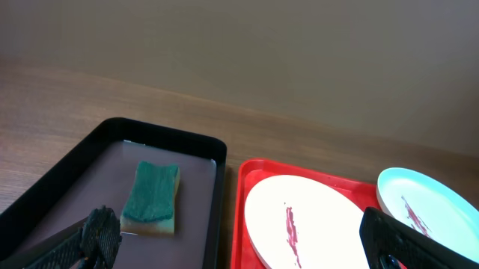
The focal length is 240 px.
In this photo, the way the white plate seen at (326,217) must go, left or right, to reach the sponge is left.
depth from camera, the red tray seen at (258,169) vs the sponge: farther
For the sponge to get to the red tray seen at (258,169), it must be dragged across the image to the right.
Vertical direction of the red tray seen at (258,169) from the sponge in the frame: up
